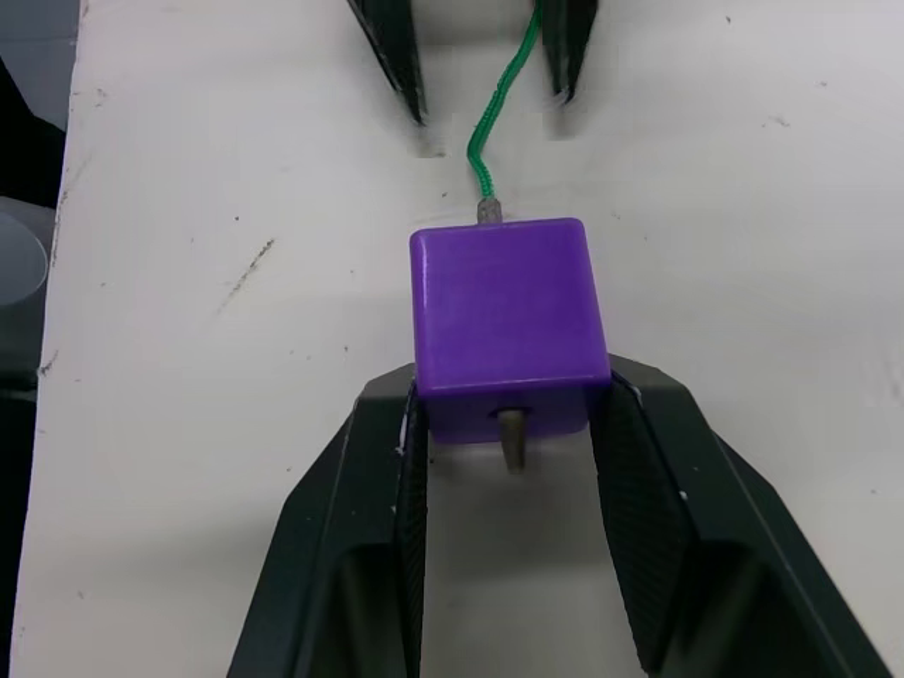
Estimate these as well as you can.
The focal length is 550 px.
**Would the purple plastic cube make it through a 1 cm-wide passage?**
no

